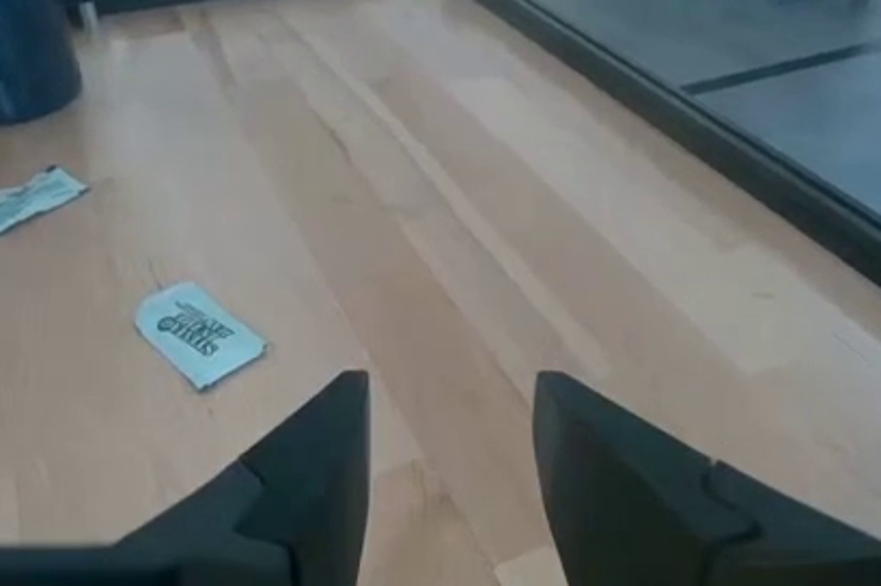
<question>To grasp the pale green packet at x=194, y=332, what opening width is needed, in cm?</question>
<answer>3.3 cm.</answer>
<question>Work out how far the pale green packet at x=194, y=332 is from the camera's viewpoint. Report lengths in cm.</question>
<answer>30.7 cm.</answer>
